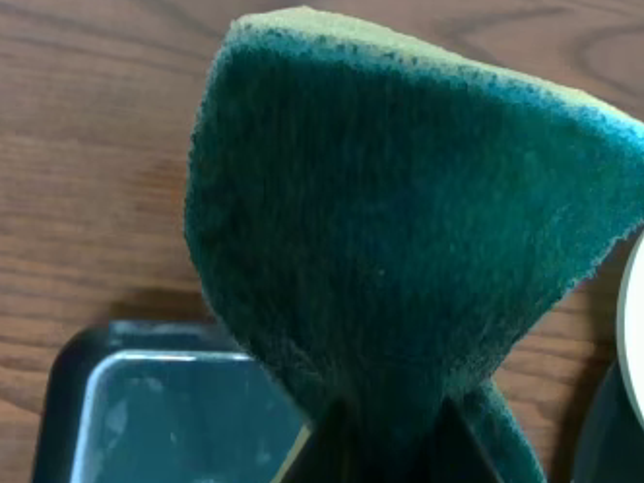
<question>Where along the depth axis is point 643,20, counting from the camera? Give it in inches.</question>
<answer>~17.1 inches.</answer>
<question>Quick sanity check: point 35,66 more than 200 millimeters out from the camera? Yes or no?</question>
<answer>Yes.</answer>
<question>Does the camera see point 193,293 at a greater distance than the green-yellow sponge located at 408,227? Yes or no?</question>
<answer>Yes.</answer>
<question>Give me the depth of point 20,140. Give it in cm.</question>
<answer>~34.4 centimeters.</answer>
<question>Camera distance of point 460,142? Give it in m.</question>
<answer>~0.073 meters.</answer>
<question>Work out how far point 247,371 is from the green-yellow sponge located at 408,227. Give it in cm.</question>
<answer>~24.7 centimeters.</answer>
